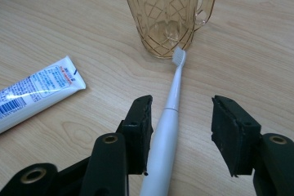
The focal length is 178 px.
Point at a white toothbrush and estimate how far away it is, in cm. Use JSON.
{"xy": [170, 118], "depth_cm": 18.1}
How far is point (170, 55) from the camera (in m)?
0.226
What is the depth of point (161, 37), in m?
0.198
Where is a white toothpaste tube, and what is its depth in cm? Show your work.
Pixel: (33, 95)
Edges: (24, 79), (40, 110)
Size in the image = sqrt((40 - 24)^2 + (110 - 79)^2) = 35 px
Real size ≈ 4.2 cm
Distance = focal length * real size / size in the image = 178 * 4.2 / 35 = 21.4 cm
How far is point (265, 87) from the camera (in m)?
0.206
